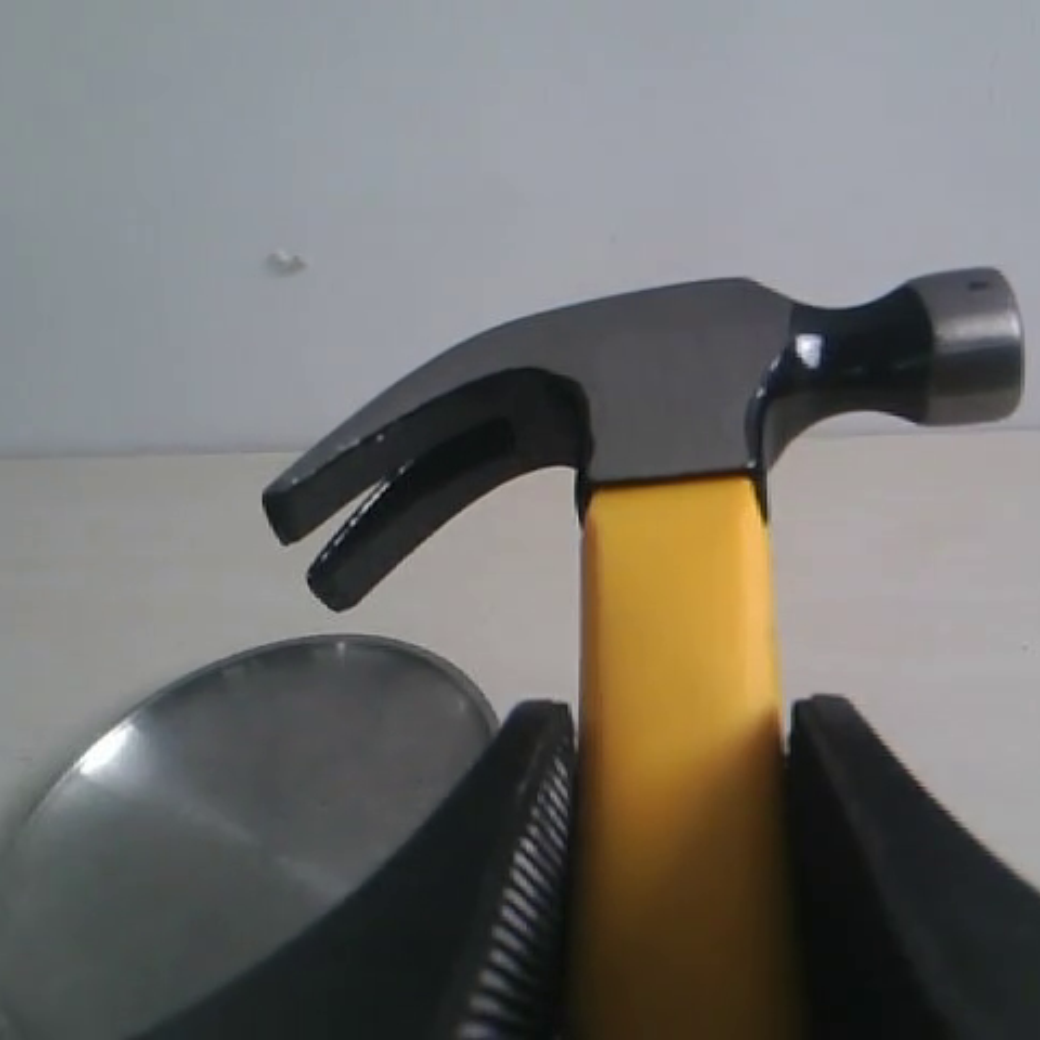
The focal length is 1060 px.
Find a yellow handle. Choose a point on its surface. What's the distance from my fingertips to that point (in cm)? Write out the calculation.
Where the fingertips would meet: at (683, 779), depth: about 12.0 cm
Yellow handle: at (681, 900), depth: about 9.1 cm
Ahead = object depth - fingertip depth = 9.1 - 12.0 = -2.9 cm
Right of the fingertips: about -0.1 cm
Down from the fingertips: about 0.2 cm
Straight-line distance = sqrt(ahead^2 + right^2 + down^2) = sqrt((-2.9)^2 + (-0.1)^2 + 0.2^2) = 2.9 cm
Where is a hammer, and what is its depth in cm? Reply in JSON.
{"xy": [670, 391], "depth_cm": 12.1}
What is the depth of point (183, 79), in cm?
53.6
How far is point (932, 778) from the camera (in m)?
0.418
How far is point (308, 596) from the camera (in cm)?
56.8
